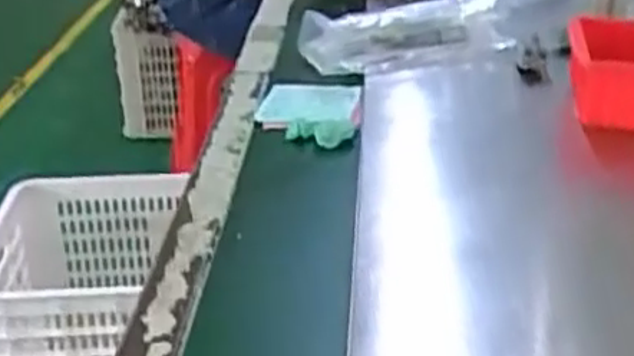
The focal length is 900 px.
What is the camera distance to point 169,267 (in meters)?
0.640

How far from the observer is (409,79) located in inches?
36.18

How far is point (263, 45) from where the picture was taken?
1.033 m

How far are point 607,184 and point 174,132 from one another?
1.985 metres

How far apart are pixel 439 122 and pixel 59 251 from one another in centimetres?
122.3

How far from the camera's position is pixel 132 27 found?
2689mm

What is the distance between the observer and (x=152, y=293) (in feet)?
1.995

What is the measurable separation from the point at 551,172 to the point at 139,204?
1.103 metres

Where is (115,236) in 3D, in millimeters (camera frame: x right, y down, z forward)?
(-398, 114, 1856)

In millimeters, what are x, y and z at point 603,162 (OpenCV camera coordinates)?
(268, -14, 830)

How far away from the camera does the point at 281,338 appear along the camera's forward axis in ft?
2.488

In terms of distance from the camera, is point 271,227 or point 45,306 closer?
point 271,227

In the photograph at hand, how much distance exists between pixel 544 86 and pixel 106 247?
1184 millimetres

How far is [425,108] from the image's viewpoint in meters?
0.846

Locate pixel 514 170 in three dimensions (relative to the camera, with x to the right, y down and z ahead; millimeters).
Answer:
(193, -7, 873)

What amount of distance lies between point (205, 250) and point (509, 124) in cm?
35.2

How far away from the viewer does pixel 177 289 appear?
61.8 centimetres

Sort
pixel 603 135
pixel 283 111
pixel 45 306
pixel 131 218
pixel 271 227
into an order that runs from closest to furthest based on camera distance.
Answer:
pixel 271 227
pixel 603 135
pixel 283 111
pixel 45 306
pixel 131 218

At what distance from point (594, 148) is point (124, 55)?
2.162 metres

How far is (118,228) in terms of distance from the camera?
184.4cm

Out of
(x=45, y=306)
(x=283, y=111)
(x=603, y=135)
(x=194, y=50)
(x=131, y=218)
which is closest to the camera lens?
(x=603, y=135)

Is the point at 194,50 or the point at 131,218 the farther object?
the point at 194,50
